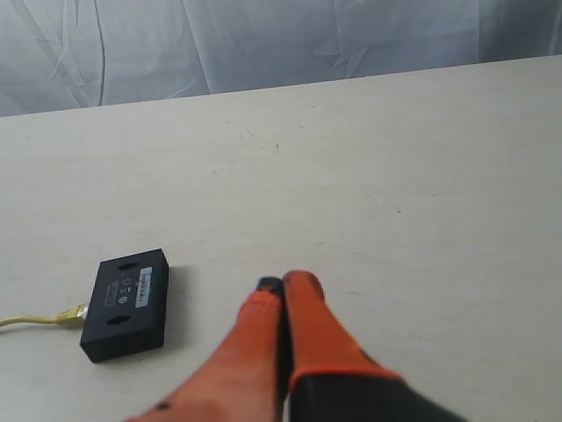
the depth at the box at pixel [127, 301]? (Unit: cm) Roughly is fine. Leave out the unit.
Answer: 33
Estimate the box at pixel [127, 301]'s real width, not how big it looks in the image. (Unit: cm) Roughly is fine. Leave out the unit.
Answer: 6
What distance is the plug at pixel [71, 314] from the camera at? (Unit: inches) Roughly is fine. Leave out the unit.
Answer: 14
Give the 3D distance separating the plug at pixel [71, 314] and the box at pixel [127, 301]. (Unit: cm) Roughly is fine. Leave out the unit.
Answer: 5
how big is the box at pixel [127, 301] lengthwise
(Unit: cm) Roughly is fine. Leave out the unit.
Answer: 8
